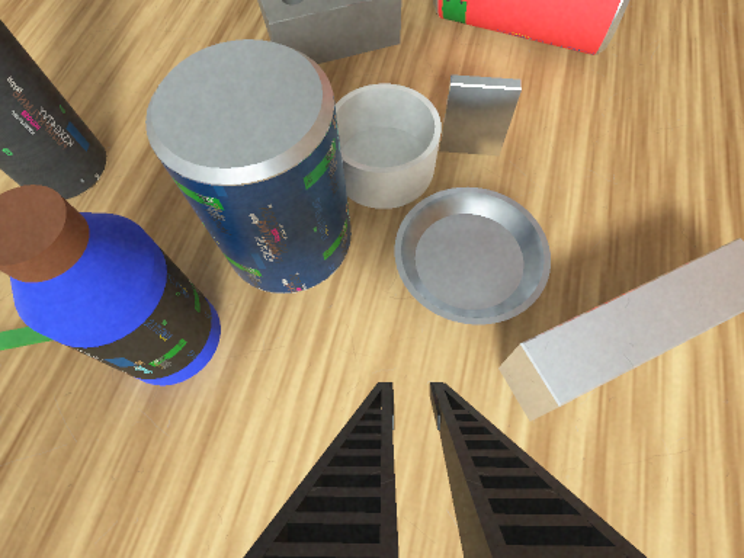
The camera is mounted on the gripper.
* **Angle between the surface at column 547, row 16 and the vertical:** 3 deg
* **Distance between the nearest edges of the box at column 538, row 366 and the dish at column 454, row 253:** 2 cm
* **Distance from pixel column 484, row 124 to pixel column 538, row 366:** 15 cm
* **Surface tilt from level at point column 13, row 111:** 90 deg
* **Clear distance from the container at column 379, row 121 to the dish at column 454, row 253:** 1 cm
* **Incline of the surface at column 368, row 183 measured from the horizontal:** 89 deg
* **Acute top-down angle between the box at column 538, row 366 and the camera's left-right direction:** 25 deg
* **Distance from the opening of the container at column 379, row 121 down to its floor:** 3 cm
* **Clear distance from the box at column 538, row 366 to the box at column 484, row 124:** 12 cm
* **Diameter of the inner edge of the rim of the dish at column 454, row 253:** 8 cm
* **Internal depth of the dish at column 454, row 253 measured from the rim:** 1 cm
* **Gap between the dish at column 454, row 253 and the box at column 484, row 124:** 3 cm
